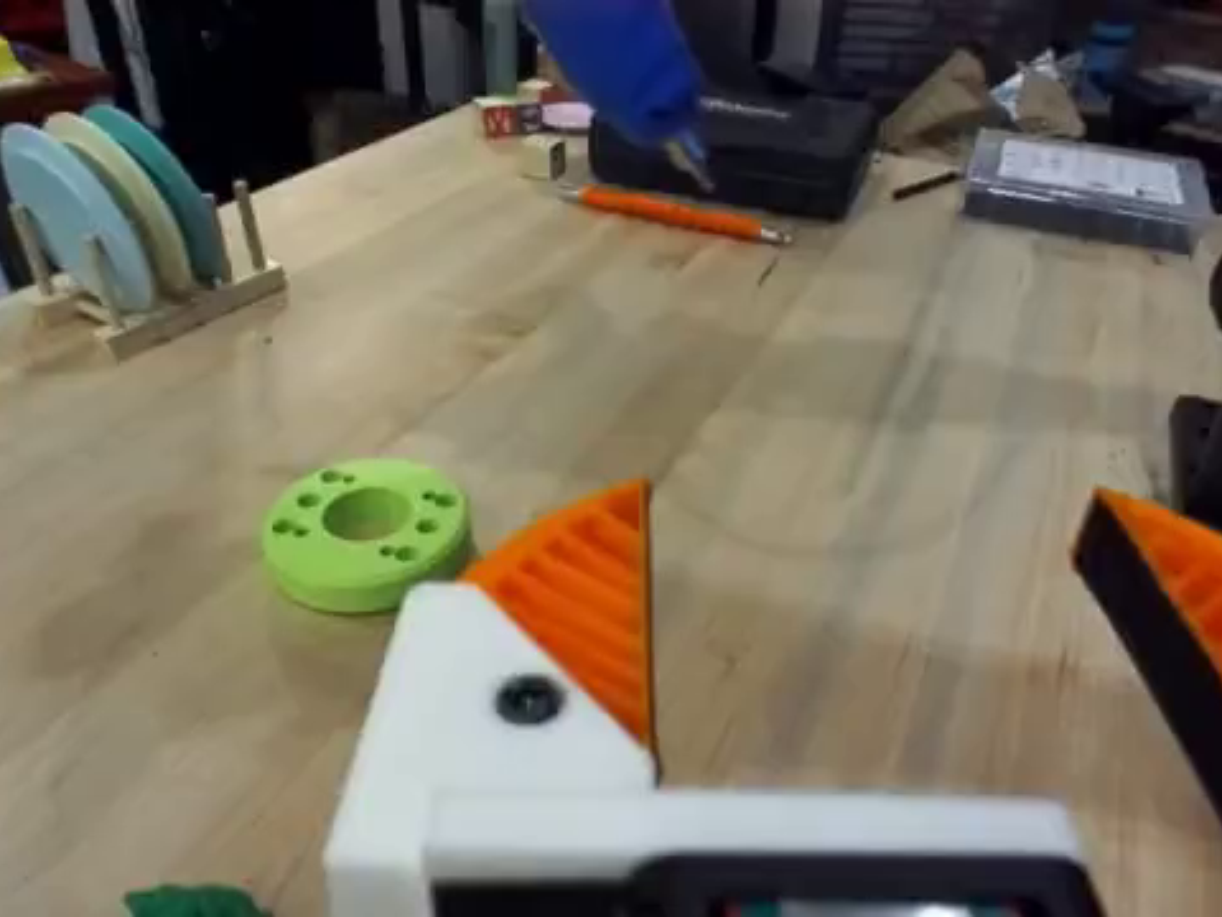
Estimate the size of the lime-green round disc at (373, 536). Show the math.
Real span ≈ 8.6 cm
Opposite edges: (263, 536), (469, 536)
Span in the image = 469 − 263 = 206 px
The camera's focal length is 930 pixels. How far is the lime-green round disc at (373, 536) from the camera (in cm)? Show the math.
Distance = focal length × real span / span in the image = 930 × 8.6 / 206 = 38.8 cm
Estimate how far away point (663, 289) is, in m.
0.657
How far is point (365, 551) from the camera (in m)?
0.388
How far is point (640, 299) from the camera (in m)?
0.644
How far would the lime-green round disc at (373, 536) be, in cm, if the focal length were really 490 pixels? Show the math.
Distance = focal length × real span / span in the image = 490 × 8.6 / 206 = 20.5 cm
